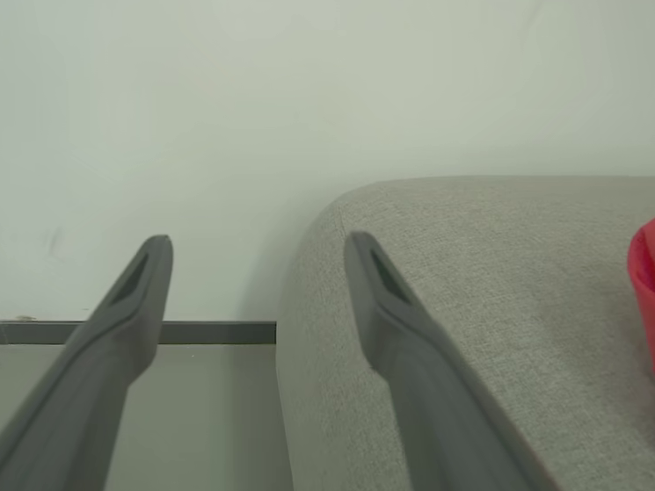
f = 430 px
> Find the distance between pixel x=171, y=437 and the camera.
51.4 cm
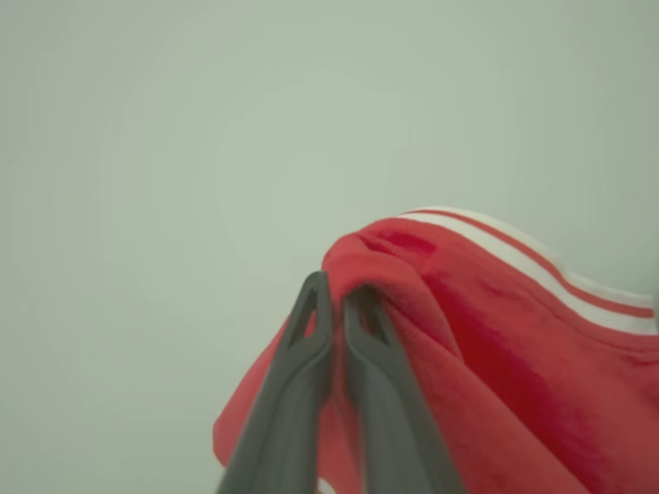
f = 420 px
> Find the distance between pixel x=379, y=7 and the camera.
46.7 cm
